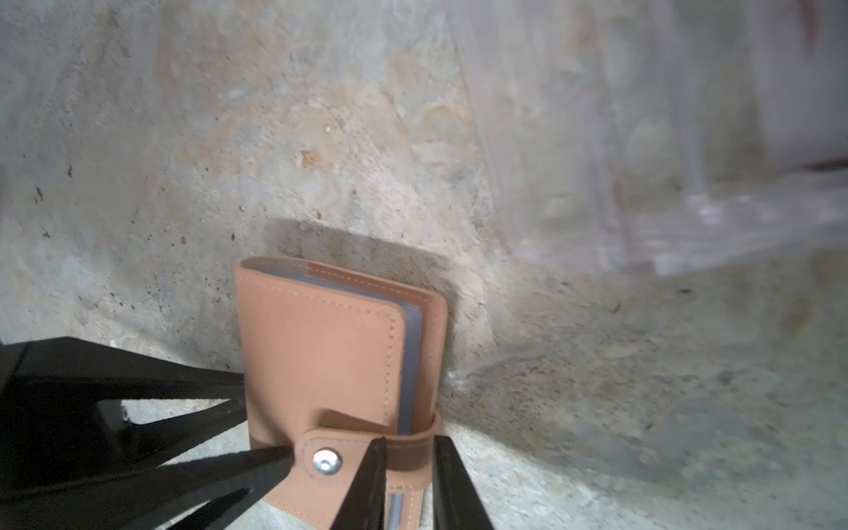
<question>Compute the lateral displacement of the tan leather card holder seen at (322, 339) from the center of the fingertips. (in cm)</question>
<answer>3.0 to the left</answer>
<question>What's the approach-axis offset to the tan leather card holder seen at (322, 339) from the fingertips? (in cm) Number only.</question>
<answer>2.7</answer>
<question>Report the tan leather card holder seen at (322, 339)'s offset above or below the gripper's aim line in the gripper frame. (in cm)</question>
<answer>2.3 up</answer>
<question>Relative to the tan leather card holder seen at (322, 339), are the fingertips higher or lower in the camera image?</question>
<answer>lower</answer>
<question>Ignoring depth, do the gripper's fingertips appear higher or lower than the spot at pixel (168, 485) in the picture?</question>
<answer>higher</answer>
